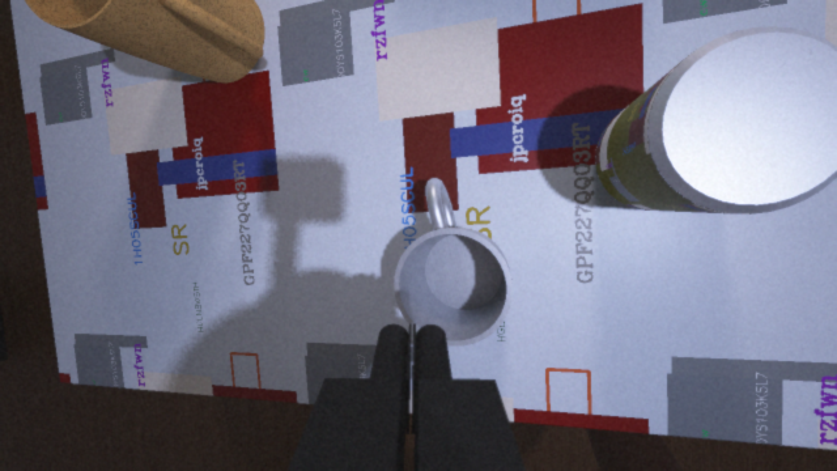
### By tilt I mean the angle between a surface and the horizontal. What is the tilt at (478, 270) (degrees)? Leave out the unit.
0

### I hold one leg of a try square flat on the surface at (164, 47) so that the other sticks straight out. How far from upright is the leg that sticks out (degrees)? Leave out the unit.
88

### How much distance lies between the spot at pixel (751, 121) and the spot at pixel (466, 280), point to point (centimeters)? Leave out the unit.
18.5

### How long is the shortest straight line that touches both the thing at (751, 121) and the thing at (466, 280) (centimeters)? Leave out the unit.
8.0

